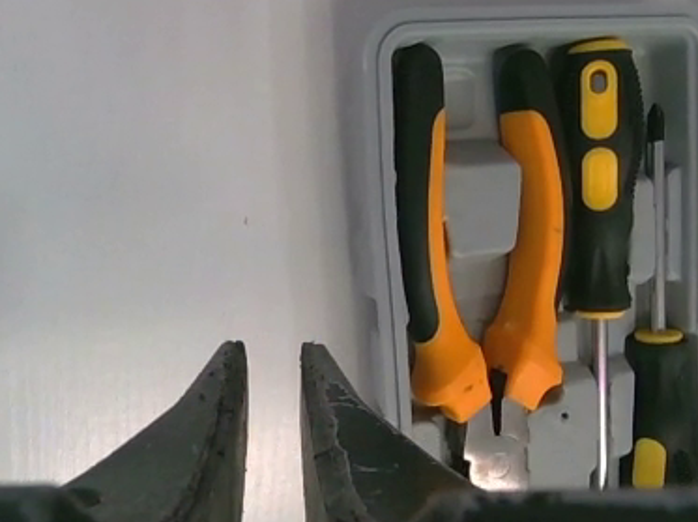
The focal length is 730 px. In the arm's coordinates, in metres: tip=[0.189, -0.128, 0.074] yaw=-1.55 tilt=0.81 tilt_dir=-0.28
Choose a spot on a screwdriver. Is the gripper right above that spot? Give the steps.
Screwdriver: at (599, 83)
Where the gripper would land: (208, 312)
Offset right in the image ≈ 0.113 m
Offset up in the image ≈ 0.066 m
Image right, in the arm's axes = (cos(yaw), sin(yaw)) = (cos(-1.55), sin(-1.55)) = (0.021, -1.000)
Image up, in the arm's axes = (-sin(yaw), cos(yaw)) = (1.000, 0.021)
Move = offset right × image right + offset up × image up = 0.113 × (0.021, -1.000) + 0.066 × (1.000, 0.021) = (0.068, -0.112) m
Target = tip + move = (0.189, -0.128) + (0.068, -0.112) = (0.257, -0.240) m
Distance to move = √(0.068² + (-0.112)²) = 0.131 m
Lined up (within 0.02 m)? 0.131 ≥ 0.02, so no
